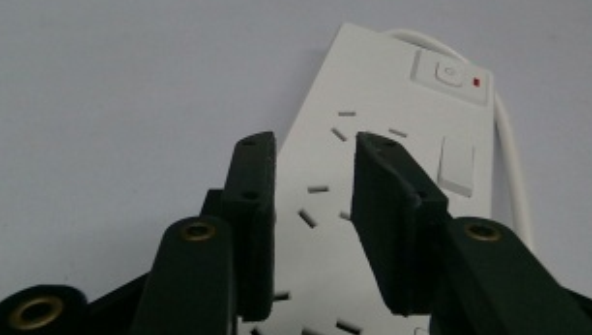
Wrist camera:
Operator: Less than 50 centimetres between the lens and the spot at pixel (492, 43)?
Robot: yes
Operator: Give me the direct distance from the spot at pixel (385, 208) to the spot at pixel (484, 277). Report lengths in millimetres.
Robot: 27 millimetres
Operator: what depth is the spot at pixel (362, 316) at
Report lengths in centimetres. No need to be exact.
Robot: 13 centimetres
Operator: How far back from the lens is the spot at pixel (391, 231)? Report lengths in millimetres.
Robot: 84 millimetres
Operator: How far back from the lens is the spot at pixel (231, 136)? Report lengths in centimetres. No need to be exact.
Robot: 20 centimetres
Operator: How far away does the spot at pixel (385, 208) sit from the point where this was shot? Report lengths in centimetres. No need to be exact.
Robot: 9 centimetres
